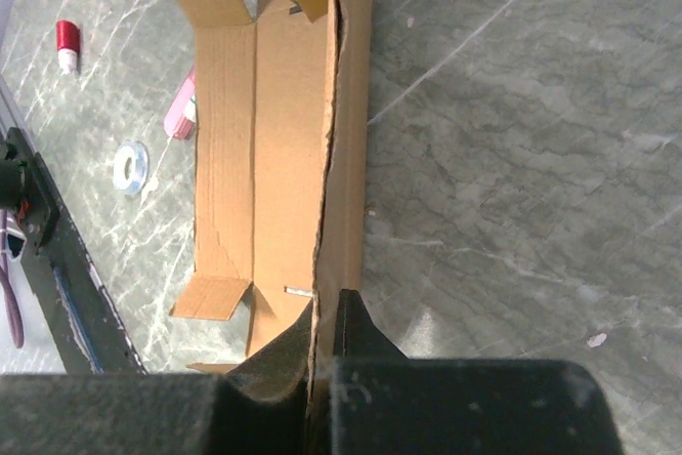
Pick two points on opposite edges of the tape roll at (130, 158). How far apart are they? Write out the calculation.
Physical size: about 5.0 cm
Edge pixels: (130, 141), (130, 194)
Size in the image = 194 - 141 = 53 px
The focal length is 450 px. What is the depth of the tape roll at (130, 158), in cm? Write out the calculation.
Depth = focal length * physical size / size in the image = 450 * 5.0 / 53 = 42.5 cm
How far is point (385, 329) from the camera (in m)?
0.247
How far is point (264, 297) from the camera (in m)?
0.296
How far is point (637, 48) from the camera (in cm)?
18.1
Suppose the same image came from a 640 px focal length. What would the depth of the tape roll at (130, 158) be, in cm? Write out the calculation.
Depth = focal length * physical size / size in the image = 640 * 5.0 / 53 = 60.4 cm
